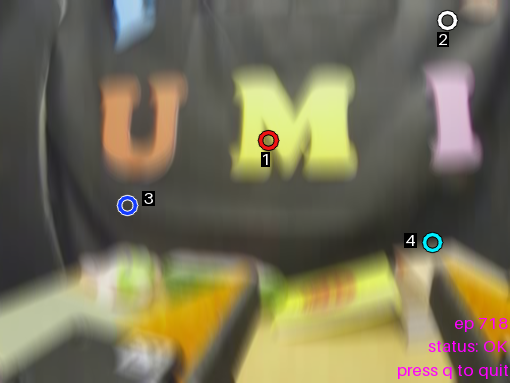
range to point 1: 891 millimetres
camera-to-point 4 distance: 816 millimetres
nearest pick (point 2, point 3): point 2
